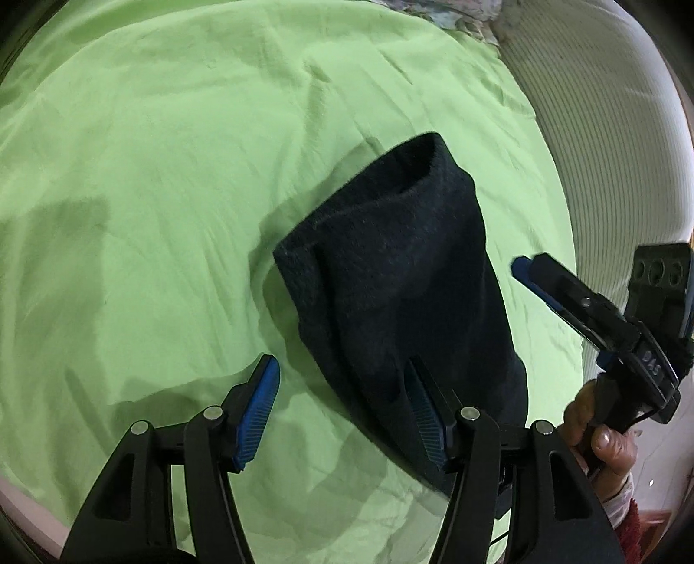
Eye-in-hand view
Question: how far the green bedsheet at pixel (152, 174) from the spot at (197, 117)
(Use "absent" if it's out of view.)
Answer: 37mm

